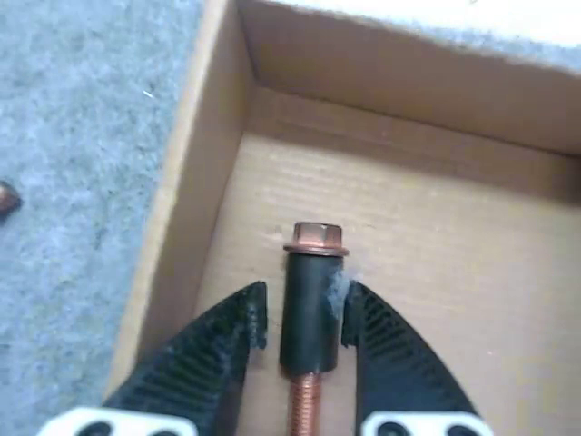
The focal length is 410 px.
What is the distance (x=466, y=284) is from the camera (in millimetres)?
142

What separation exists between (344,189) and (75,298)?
0.318 ft

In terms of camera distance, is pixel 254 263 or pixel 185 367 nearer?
pixel 185 367

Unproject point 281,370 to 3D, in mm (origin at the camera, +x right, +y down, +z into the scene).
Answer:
(-6, 50, 136)

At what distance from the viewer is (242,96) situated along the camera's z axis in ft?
0.423

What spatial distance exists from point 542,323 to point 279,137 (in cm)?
11.2

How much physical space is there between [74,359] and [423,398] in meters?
0.112

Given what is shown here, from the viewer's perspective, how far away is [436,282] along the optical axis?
142mm

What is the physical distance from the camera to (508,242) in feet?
0.473

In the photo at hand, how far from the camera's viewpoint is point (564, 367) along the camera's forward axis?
14.2 cm

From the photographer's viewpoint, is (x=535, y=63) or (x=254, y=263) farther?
(x=254, y=263)

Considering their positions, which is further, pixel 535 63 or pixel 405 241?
pixel 405 241

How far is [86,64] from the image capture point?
14.3 centimetres

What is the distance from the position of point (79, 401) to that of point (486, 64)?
0.156 m

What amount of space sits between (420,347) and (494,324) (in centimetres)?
6.0

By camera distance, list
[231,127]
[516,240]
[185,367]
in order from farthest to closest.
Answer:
[516,240] → [231,127] → [185,367]

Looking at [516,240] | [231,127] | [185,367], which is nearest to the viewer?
[185,367]

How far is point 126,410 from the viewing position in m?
0.077

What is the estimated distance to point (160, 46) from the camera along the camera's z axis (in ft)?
0.476

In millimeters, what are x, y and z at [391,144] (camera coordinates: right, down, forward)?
(32, -26, 145)

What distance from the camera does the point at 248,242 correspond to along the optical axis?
0.139 metres

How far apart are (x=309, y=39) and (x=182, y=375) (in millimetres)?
87

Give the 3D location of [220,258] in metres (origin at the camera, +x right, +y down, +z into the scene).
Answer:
(-0.027, 0.013, 0.138)
